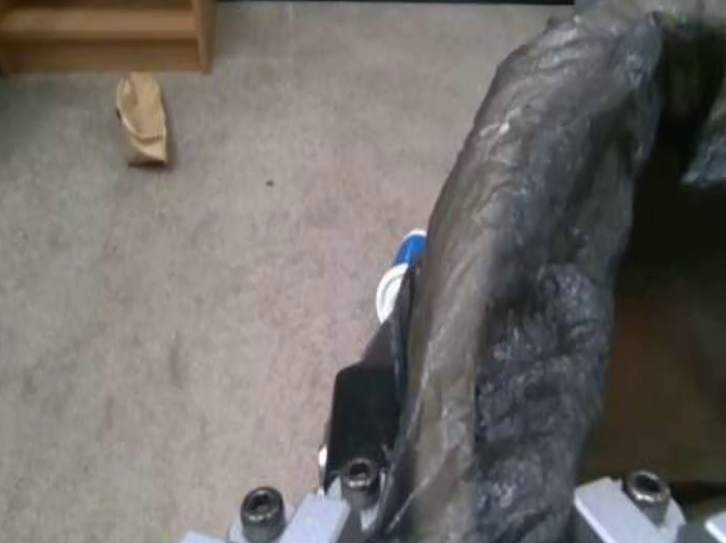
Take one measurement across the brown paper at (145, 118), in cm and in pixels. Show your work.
Physical size ≈ 7.7 cm
Edge pixels: (121, 122), (165, 115)
Size in the image = √((165 − 121)² + (122 − 115)²) = 45 px
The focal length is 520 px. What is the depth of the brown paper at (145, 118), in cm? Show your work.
Depth = focal length × physical size / size in the image = 520 × 7.7 / 45 = 89.0 cm
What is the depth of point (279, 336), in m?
0.740
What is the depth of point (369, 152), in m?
1.032
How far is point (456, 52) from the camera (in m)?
1.337
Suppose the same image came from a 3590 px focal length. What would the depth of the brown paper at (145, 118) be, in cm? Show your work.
Depth = focal length × physical size / size in the image = 3590 × 7.7 / 45 = 614.3 cm
